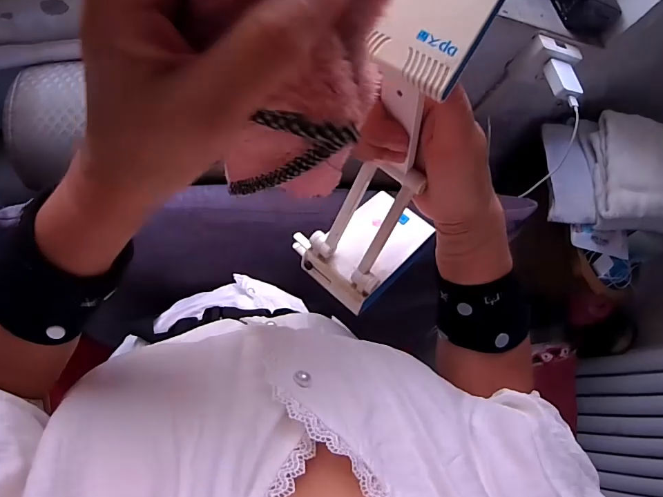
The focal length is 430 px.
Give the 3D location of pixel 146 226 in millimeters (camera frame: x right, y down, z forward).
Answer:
(-194, -21, 418)

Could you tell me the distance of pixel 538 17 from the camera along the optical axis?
1.554 ft

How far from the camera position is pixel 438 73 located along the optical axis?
16.3 centimetres

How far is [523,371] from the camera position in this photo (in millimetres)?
296

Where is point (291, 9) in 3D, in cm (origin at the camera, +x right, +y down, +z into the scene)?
(-0.8, -5.4, 8.5)

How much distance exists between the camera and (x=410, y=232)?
33.1 cm

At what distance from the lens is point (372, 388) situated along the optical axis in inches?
8.62

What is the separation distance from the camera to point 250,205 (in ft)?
1.477

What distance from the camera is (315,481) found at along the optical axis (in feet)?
0.544

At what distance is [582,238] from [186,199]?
0.635 m

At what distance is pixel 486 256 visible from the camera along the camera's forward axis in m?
0.256

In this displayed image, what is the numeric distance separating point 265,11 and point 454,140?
0.133 meters

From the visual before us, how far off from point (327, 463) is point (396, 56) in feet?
0.603

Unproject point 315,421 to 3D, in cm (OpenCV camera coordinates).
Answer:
(-0.7, 7.8, 18.1)

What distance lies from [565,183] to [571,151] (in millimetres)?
63

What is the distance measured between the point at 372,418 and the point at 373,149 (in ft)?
0.463

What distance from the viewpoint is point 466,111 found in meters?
0.188
